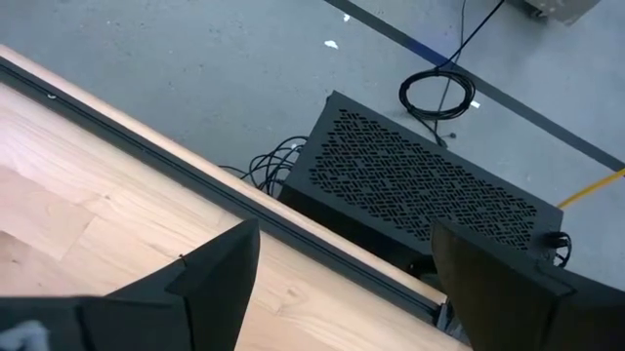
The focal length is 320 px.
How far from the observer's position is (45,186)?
29.5cm

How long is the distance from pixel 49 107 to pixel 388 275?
0.377 m

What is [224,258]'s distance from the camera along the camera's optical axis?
7.5 cm

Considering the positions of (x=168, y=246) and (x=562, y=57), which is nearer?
(x=168, y=246)

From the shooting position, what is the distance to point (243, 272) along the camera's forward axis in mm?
87

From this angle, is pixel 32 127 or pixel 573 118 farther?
pixel 573 118

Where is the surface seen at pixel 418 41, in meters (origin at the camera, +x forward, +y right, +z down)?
(1.523, 0.508, -0.660)

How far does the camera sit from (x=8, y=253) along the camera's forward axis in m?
0.277

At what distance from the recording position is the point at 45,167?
0.300m

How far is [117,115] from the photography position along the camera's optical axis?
32.1 cm

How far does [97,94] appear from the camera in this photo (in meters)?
1.200

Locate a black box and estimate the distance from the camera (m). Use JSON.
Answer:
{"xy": [420, 195], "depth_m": 0.671}

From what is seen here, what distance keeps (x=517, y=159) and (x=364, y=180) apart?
1.170 metres

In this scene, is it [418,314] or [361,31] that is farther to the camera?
[361,31]

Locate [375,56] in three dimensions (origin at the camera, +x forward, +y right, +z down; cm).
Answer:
(146.0, 28.7, -56.3)

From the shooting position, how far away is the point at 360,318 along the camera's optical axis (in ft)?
1.028

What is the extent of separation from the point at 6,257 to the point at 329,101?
0.564 m

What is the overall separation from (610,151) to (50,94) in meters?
2.147
